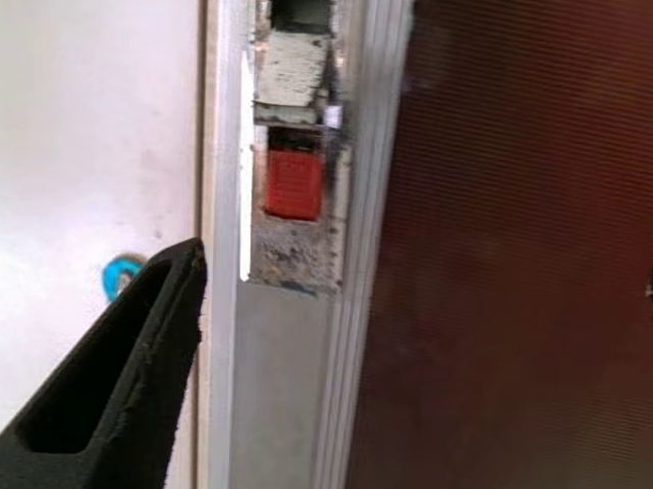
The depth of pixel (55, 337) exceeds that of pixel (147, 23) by 125 mm.
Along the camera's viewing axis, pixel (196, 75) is 467 mm out.
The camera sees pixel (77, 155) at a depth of 521 mm.
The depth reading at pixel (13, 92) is 520 mm.
